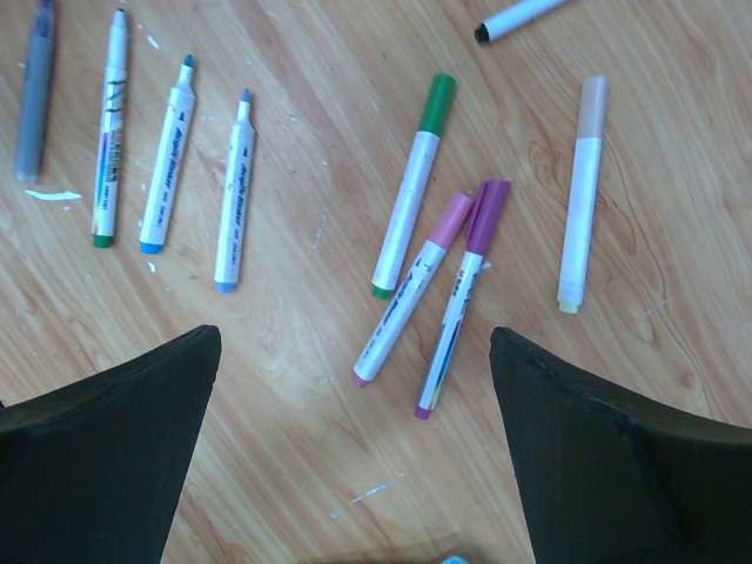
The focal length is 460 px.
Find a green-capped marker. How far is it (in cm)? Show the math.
Location: (442, 87)
Endpoints: (379, 298), (446, 75)
Span in the image = sqrt((446 - 379)**2 + (298 - 75)**2) = 233 px
Actual span ~ 12.1 cm
Depth = focal length * actual span / span in the image = 460 * 12.1 / 233 = 23.9 cm
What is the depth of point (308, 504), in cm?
28.6
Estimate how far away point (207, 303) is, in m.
0.271
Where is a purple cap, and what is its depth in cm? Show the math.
Location: (489, 202)
Endpoints: (471, 252), (497, 180)
Span in the image = sqrt((497 - 471)**2 + (252 - 180)**2) = 77 px
Actual span ~ 4.0 cm
Depth = focal length * actual span / span in the image = 460 * 4.0 / 77 = 23.9 cm
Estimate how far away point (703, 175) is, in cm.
24.2
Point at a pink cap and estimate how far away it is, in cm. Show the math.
Location: (448, 228)
Endpoints: (438, 244), (466, 195)
Span in the image = sqrt((466 - 438)**2 + (244 - 195)**2) = 56 px
Actual span ~ 3.0 cm
Depth = focal length * actual span / span in the image = 460 * 3.0 / 56 = 24.6 cm
